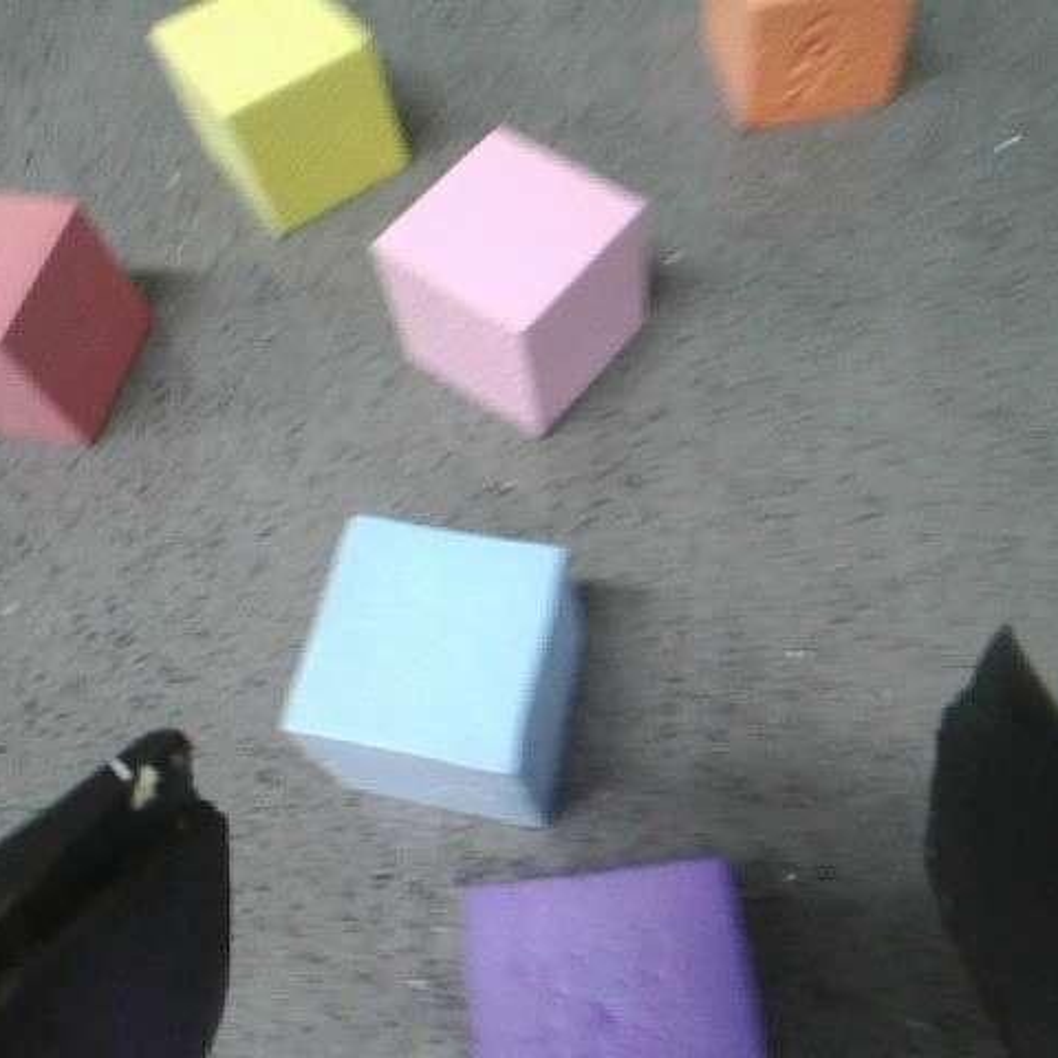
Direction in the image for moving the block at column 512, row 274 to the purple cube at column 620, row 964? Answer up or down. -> down
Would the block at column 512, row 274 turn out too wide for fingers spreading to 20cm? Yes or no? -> no
